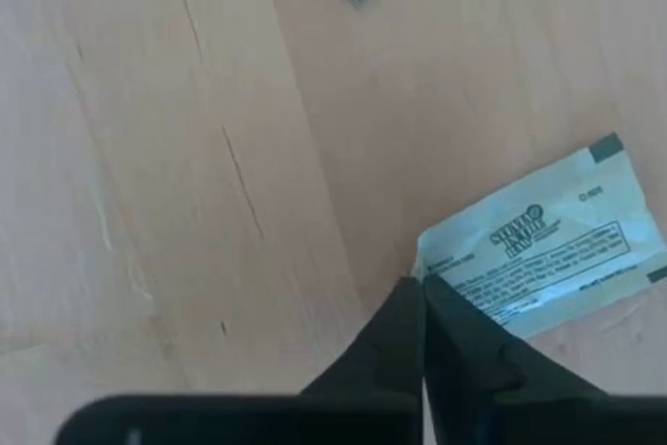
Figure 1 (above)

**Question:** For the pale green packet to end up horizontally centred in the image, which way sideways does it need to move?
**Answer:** left

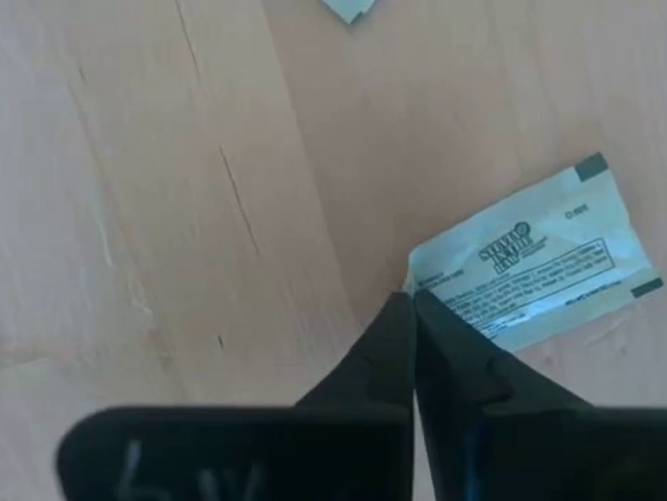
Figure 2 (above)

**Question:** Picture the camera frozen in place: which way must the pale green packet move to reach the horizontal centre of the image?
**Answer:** left

